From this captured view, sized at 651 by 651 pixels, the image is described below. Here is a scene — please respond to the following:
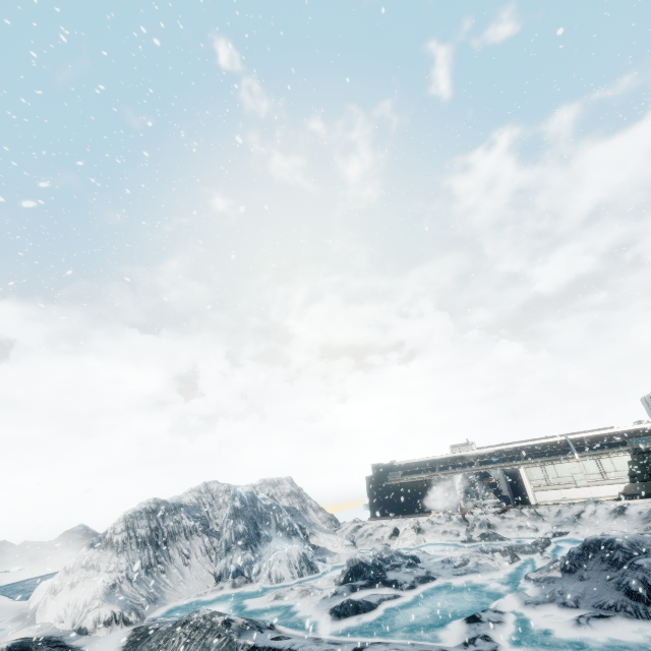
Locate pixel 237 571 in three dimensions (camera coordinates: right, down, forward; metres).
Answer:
(-5.23, 14.60, 19.34)

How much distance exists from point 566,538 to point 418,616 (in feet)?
42.3

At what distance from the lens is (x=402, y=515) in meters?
29.7

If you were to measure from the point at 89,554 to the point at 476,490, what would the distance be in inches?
1339

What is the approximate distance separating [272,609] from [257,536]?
8.59 meters

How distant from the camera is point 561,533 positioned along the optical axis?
19.8 metres

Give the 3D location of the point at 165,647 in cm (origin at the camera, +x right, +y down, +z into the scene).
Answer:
(-546, 1098, 1110)

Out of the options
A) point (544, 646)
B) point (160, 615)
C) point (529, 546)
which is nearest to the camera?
point (544, 646)

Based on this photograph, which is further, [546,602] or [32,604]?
[32,604]

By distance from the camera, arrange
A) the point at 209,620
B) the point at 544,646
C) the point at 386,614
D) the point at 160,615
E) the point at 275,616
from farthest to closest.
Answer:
1. the point at 160,615
2. the point at 275,616
3. the point at 386,614
4. the point at 209,620
5. the point at 544,646

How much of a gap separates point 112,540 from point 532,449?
31.9 m

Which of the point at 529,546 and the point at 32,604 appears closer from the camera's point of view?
the point at 529,546

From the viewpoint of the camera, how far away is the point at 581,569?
40.1ft

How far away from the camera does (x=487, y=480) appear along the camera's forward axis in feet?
113

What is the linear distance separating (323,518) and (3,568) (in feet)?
139

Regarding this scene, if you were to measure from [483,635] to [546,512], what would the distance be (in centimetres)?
1888

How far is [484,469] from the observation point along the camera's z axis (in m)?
28.0

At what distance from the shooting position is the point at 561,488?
80.9 ft

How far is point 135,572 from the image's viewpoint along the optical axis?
712 inches

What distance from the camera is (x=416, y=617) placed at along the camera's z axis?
12.2 m

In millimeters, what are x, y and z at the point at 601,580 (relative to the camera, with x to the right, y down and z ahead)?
(9525, 8788, 11227)

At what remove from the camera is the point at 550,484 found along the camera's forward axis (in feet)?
82.3

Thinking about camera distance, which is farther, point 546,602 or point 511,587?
point 511,587
